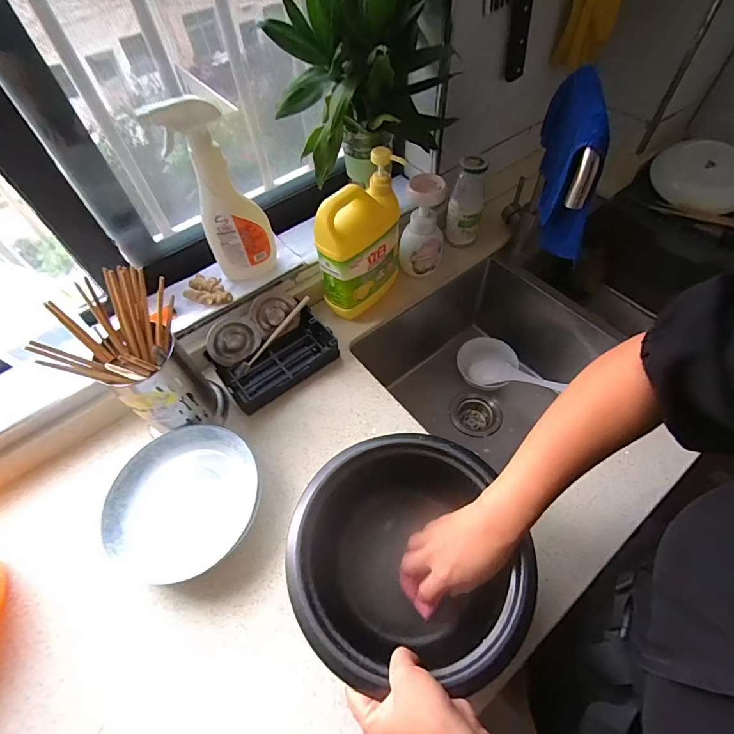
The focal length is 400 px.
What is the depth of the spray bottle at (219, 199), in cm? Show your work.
Opposite edges: (168, 99), (266, 273)
Real size ≈ 28.6 cm
Apparent size = √((266 - 168)² + (273 - 99)²) = 200 px
Distance from the camera = focal length × real size / apparent size = 400 × 28.6 / 200 = 57.2 cm
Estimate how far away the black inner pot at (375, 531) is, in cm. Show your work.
Opposite edges: (380, 436), (380, 699)
Real size ≈ 30.1 cm
Apparent size = 699 - 436 = 263 px
Distance from the camera = focal length × real size / apparent size = 400 × 30.1 / 263 = 45.8 cm
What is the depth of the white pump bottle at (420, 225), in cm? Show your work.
Opposite edges: (426, 173), (419, 277)
Real size ≈ 18.4 cm
Apparent size = √((426 - 419)² + (277 - 173)²) = 104 px
Distance from the camera = focal length × real size / apparent size = 400 × 18.4 / 104 = 70.8 cm
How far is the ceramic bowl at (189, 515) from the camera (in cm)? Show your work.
Opposite edges: (179, 427), (179, 583)
Real size ≈ 20.3 cm
Apparent size = 583 - 427 = 156 px
Distance from the camera = focal length × real size / apparent size = 400 × 20.3 / 156 = 52.1 cm
